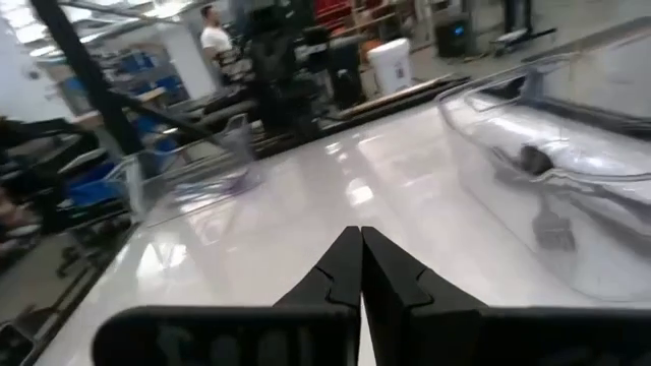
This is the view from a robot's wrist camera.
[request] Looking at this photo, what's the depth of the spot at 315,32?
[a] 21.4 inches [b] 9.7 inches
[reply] a
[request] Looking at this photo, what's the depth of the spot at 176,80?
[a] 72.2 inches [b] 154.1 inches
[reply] b
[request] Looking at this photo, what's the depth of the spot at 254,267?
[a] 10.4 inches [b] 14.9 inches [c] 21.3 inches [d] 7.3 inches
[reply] b
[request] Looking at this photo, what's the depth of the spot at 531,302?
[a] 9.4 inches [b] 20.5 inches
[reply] a
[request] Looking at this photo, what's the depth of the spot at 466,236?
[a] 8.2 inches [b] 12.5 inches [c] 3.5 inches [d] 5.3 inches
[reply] b
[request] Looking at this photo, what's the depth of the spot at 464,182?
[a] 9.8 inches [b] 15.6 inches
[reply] b
